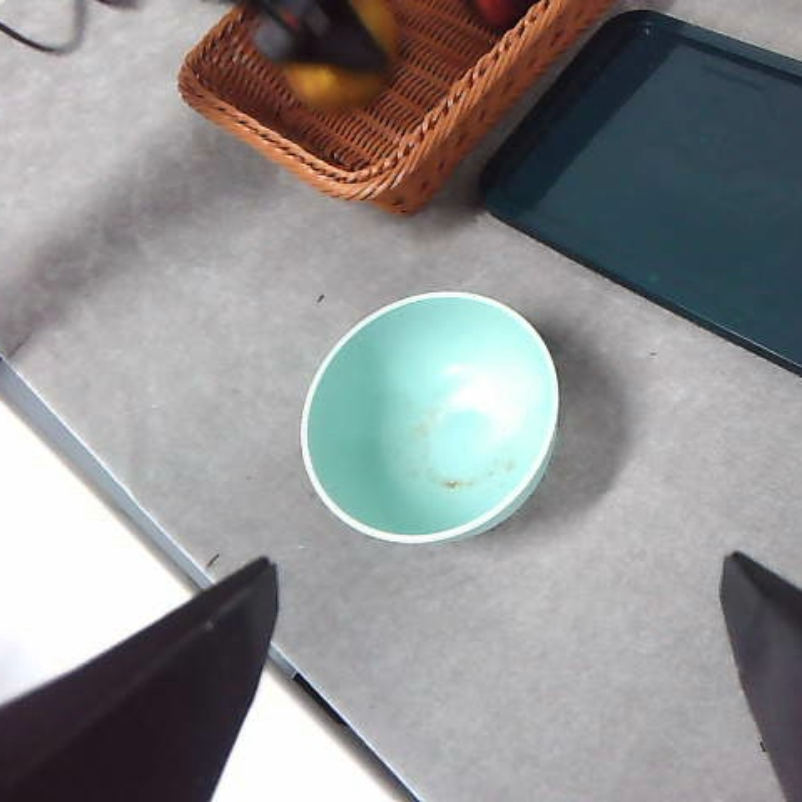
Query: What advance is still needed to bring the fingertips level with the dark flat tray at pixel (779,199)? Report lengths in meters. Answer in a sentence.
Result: The approach-axis offset between the TCP and the dark flat tray at pixel (779,199) is 0.296 m.
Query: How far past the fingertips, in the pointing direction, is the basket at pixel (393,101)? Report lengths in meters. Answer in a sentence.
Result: In the gripper's forward direction, the gap from the tips to the basket at pixel (393,101) measures 0.411 m.
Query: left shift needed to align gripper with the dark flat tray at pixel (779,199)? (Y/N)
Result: N
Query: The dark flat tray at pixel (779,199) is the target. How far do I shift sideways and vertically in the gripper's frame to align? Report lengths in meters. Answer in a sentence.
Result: The sideways and vertical offset from the gripper's axis to the dark flat tray at pixel (779,199) is 0.144 m to the right and 0.027 m up.
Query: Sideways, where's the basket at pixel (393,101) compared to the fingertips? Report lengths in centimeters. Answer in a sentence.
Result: With respect to the gripper tips, the lateral displacement of the basket at pixel (393,101) is 6.7 cm to the left.
